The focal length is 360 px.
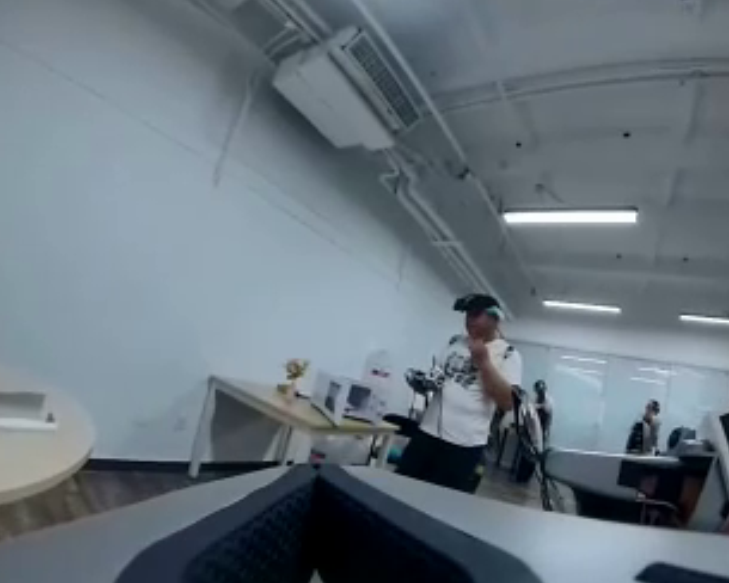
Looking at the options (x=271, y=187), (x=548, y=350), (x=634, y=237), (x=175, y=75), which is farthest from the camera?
(x=548, y=350)

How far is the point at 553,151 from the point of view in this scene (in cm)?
353.6

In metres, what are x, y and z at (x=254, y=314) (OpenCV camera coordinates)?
(-0.839, 0.178, 2.659)

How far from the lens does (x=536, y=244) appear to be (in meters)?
5.60

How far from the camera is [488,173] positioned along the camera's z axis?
4.20 m

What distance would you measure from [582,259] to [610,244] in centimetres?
74.8

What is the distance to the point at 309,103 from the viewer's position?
2522 mm

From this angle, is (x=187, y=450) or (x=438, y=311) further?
(x=438, y=311)

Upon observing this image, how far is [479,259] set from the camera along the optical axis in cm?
555.3

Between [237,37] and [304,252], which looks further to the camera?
[304,252]

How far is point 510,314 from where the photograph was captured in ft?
22.61

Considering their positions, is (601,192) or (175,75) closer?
(175,75)

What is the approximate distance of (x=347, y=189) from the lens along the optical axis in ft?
11.26

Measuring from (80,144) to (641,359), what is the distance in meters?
8.10

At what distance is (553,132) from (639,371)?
4.92 metres

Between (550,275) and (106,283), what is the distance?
6.75 meters

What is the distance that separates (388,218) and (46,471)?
3.87 metres

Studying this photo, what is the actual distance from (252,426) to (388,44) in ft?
9.59

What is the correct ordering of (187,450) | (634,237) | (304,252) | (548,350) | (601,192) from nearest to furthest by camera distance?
(187,450) < (304,252) < (601,192) < (634,237) < (548,350)

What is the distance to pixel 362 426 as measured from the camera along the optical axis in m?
2.05

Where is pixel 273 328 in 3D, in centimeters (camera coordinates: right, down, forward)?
(-73.2, 30.5, 283.5)

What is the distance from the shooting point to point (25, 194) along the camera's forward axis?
1319mm

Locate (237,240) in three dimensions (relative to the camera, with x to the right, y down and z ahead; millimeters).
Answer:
(-913, -376, 2474)
